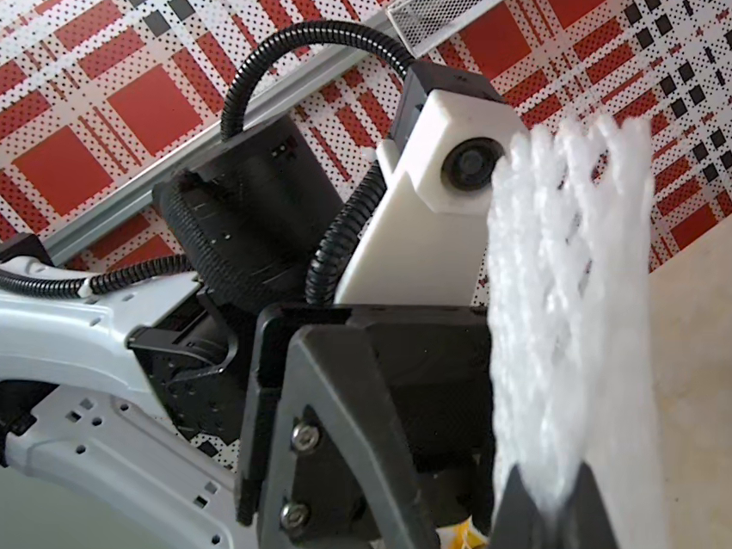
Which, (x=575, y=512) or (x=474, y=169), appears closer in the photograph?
(x=575, y=512)

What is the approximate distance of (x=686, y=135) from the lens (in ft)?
2.243

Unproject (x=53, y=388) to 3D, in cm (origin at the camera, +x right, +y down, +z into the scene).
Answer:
(-20.3, 6.6, 49.9)

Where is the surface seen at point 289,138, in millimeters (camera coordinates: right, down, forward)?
(-29, -54, 255)

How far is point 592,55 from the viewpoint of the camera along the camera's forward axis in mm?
658

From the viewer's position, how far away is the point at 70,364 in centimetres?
39.8

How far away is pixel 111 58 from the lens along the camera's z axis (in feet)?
2.295

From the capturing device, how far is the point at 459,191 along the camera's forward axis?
0.183 meters

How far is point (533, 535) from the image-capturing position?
82 millimetres

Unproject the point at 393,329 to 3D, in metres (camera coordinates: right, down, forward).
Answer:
(0.011, 0.015, 0.196)

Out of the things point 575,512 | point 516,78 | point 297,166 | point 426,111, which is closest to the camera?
point 575,512

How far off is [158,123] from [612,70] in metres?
0.540

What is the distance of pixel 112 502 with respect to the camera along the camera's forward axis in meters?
0.497

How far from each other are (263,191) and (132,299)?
15.7 cm

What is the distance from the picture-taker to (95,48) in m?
0.697

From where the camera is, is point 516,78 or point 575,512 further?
point 516,78

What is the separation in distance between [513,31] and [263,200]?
51.8 centimetres

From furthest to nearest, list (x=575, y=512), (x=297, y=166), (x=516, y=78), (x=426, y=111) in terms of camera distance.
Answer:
(x=516, y=78)
(x=297, y=166)
(x=426, y=111)
(x=575, y=512)

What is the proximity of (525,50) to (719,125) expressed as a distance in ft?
0.959

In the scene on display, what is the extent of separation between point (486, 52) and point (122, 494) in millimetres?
519

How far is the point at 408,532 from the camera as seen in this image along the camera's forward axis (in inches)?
5.72

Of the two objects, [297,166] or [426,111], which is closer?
[426,111]

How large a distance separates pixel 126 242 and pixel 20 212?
0.110 m
